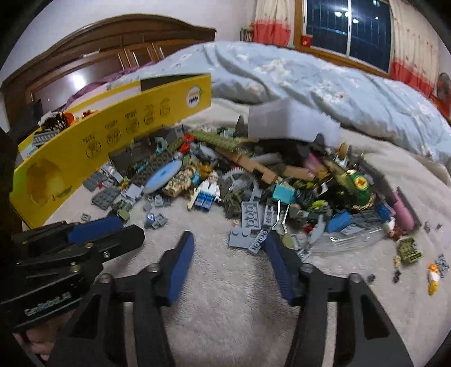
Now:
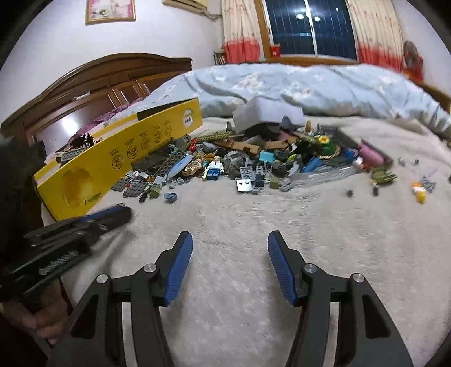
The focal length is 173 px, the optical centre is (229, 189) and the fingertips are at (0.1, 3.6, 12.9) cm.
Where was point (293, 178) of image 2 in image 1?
[314, 244]
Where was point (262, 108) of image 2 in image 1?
[292, 119]
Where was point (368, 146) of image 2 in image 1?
[403, 199]
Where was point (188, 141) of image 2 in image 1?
[181, 137]
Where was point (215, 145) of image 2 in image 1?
[216, 153]
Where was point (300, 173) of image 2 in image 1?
[323, 234]
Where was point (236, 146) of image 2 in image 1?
[243, 163]
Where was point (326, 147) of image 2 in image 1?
[361, 194]
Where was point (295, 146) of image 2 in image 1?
[326, 188]
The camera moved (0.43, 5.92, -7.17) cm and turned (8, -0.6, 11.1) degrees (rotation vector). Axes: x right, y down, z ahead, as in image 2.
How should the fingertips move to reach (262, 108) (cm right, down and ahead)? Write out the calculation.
Same point in image 1: (292, 119)
Lens distortion: noticeable, but triangulation still works here
Corrected for the turn = (292, 119) rotated by (-8, 0.6, -11.1) degrees = (279, 135)
Parallax in y = 135 - 108 = 27 px
Pixels from centre = 135 - 189 = -54 px
Depth = (focal length × move down - pixels from centre × move ahead) / parallax = (173 × 5.92 - (-54) × (-7.17)) / 27 = (1024.16 - 387.18) / 27 = 636.98 / 27 = 23.6 cm
Right of the camera ≈ 4.8 cm
Down from the camera ≈ -12.0 cm
Offset = (right, down, depth) - fingertips = (4.8, -12.0, 23.6) - (0.1, 3.6, 12.9) = (4.7, -15.6, 10.7) cm
If I closed now, would that point be between the fingertips? no
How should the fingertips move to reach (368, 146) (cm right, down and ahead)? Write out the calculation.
Same point in image 1: (403, 199)
Lens distortion: too large to triangulate
Estimated depth ≈ 20.4 cm
Right of the camera ≈ 22.3 cm
Down from the camera ≈ -6.8 cm
Offset = (right, down, depth) - fingertips = (22.3, -6.8, 20.4) - (0.1, 3.6, 12.9) = (22.2, -10.4, 7.5) cm
If I closed now, would that point be between the fingertips? no
